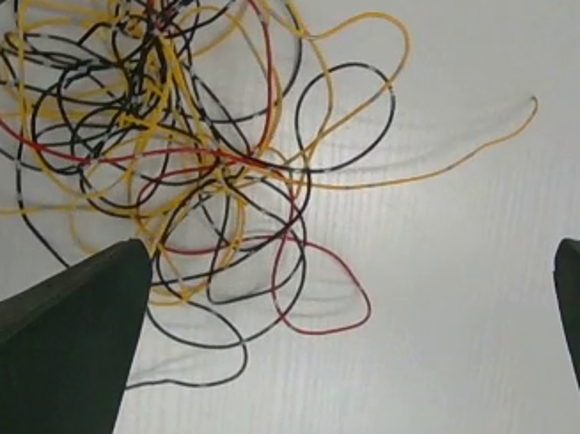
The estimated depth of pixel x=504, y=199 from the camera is 35 centimeters.
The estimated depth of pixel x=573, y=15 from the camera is 34 centimeters.
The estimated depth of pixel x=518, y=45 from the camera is 34 centimeters.
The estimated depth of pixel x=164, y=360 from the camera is 31 centimeters.
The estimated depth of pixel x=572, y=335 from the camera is 14 centimeters.
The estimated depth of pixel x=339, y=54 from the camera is 31 centimeters.
